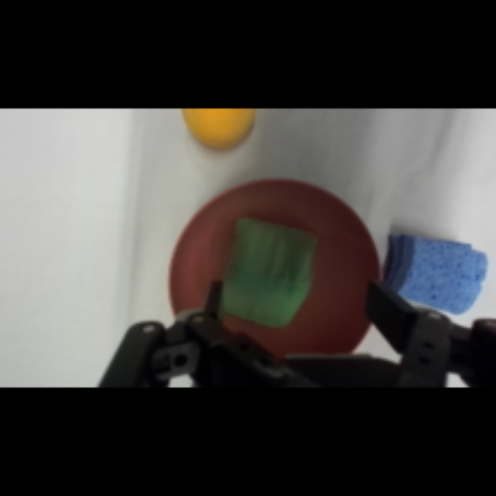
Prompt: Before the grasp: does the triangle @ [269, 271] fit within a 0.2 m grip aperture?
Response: yes

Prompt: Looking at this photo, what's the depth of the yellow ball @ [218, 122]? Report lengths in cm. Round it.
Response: approx. 21 cm

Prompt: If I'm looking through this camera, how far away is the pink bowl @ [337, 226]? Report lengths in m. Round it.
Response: approx. 0.24 m

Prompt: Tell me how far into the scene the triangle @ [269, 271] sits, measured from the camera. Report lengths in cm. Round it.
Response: approx. 25 cm

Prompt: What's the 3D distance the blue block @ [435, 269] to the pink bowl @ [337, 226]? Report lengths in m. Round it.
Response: approx. 0.09 m

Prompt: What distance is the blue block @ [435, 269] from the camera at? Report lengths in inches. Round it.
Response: approx. 9 in

